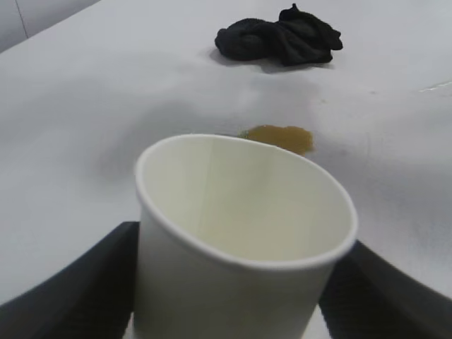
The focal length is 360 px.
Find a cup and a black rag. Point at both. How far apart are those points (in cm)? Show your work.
Cup: at (247, 227), depth ≈ 13.6 cm
Black rag: at (299, 39), depth ≈ 35.5 cm
Gap in the image plane ≈ 15.5 cm
Depth gap = 35.5 - 13.6 = 21.9 cm
Total distance = √(gap in the image plane² + depth gap²) = √(15.5² + 21.9²) = 26.8 cm
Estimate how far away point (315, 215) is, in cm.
11.3
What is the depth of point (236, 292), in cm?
7.6
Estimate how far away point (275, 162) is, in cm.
12.3
